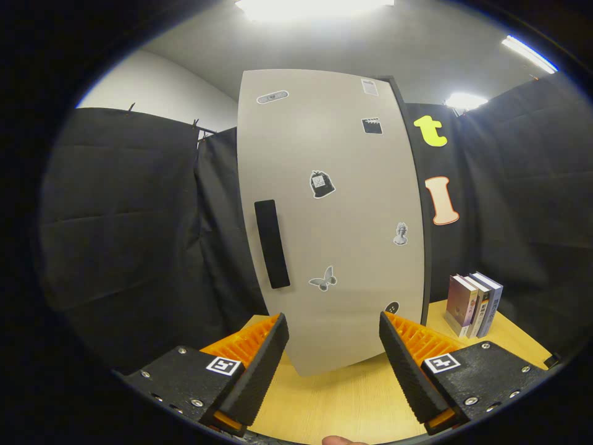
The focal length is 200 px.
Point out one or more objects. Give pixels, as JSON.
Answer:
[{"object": "tall beige cabinet", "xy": [337, 216]}, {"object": "black vertical handle", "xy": [272, 244]}, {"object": "wooden table", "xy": [337, 402]}]

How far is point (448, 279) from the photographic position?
923 millimetres

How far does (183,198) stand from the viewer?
1.043m

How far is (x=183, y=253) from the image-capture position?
3.196ft

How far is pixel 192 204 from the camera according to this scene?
3.579 feet

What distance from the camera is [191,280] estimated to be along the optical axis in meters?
0.966

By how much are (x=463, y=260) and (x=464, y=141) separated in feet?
3.045

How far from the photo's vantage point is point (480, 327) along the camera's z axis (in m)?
0.370

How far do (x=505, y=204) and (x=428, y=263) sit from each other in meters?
0.894

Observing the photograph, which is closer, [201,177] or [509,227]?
[509,227]

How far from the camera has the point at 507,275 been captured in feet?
1.988

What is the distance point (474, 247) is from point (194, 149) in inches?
76.32

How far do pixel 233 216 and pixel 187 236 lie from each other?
0.976 feet

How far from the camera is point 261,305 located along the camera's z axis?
1.054 metres

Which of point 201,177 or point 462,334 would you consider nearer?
point 462,334

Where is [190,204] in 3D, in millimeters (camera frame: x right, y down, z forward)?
(-630, -125, 1076)

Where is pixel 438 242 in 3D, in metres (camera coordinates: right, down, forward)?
(0.813, 0.129, 0.955)
